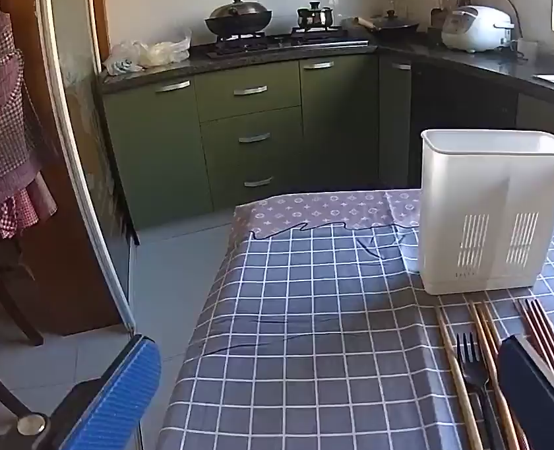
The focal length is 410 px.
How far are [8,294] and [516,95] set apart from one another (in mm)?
1870

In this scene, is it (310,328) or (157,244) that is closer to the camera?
(310,328)

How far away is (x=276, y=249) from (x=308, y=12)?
174.2 cm

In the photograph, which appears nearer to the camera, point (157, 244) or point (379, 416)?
point (379, 416)

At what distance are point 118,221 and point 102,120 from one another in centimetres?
45.4

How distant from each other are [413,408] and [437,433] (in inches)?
1.21

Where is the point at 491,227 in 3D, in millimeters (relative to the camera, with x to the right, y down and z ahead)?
(199, 2, 341)

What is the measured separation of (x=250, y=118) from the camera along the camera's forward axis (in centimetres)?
178.6

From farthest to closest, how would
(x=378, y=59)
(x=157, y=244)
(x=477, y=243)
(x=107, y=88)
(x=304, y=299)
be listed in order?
(x=157, y=244)
(x=378, y=59)
(x=107, y=88)
(x=304, y=299)
(x=477, y=243)

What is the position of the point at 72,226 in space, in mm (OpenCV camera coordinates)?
(-670, 5, 1205)

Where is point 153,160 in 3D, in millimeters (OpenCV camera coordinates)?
(-562, -290, 1762)

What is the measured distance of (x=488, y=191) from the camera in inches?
12.64

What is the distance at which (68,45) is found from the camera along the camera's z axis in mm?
1194

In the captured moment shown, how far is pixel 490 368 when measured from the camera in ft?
0.974

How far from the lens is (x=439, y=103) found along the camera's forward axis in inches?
56.76

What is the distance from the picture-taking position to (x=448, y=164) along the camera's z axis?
12.36 inches

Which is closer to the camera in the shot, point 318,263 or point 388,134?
point 318,263

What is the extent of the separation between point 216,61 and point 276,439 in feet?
5.369

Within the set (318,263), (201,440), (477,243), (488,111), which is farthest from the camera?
(488,111)

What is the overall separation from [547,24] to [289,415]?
1866mm

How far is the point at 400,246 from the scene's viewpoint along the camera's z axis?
475 mm

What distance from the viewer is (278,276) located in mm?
456

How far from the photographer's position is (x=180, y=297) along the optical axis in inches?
62.24
